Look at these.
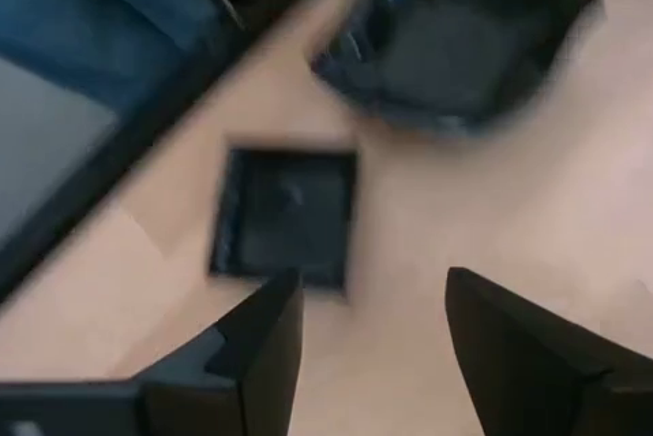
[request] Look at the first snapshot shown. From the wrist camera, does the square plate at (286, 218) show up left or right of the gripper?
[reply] Left.
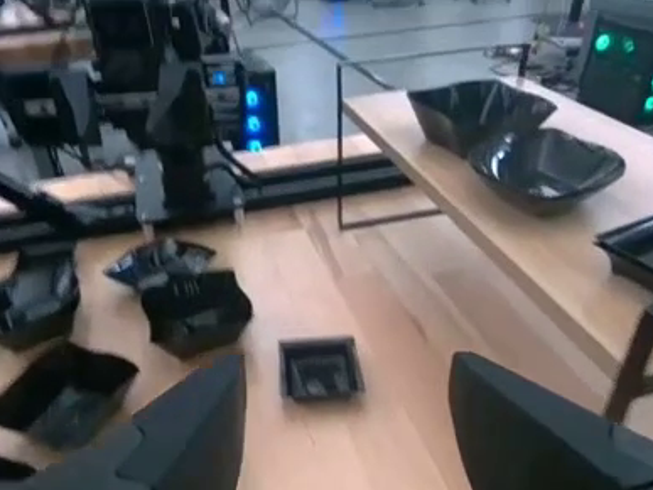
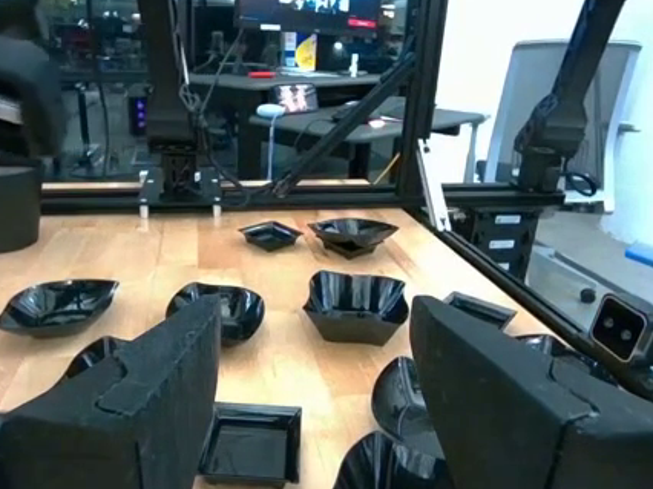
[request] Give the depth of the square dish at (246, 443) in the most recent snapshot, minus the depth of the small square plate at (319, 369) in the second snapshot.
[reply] -5.0in.
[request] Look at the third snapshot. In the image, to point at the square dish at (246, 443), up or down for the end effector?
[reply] Down.
